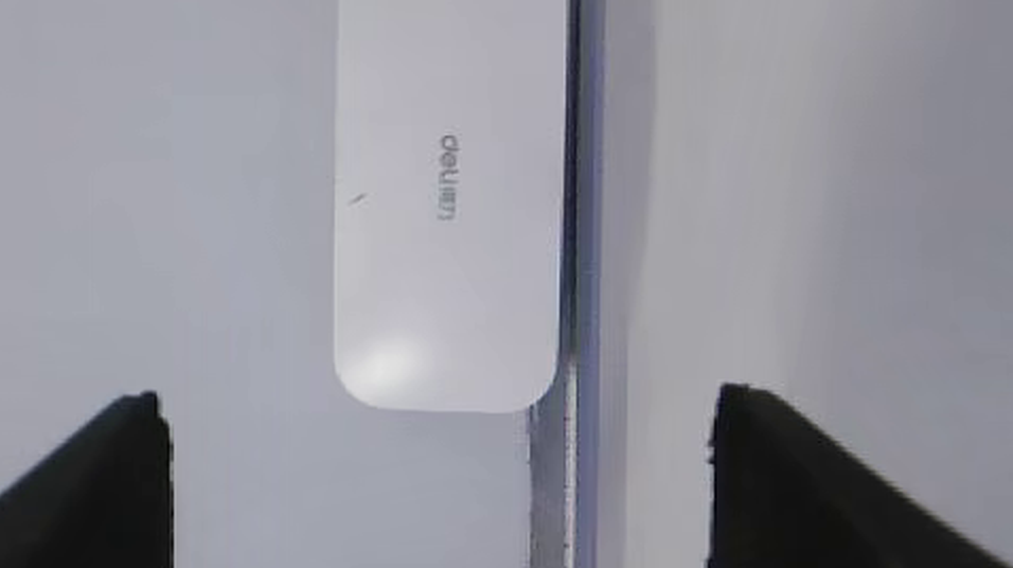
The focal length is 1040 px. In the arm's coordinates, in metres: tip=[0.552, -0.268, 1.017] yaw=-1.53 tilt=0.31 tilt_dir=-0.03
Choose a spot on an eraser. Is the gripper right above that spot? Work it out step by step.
Eraser: pixel (450, 170)
Spot straight below the gripper: (414, 263)
Error right in the picture ≈ 0.009 m
Error up in the picture ≈ 0.026 m
Picture right, in the arm's axes = (cos(yaw), sin(yaw)) = (cos(-1.53), sin(-1.53)) = (0.041, -0.999)
Picture up, in the arm's axes = (-sin(yaw), cos(yaw)) = (0.999, 0.041)
Move = error right × picture right + error up × picture up = 0.009 × (0.041, -0.999) + 0.026 × (0.999, 0.041) = (0.026, -0.008) m
Target = tip + move = (0.552, -0.268) + (0.026, -0.008) = (0.578, -0.276) m
Distance to move = √(0.026² + (-0.008)²) = 0.027 m
Lined up (within 0.02 m)? 0.027 ≥ 0.02, so no
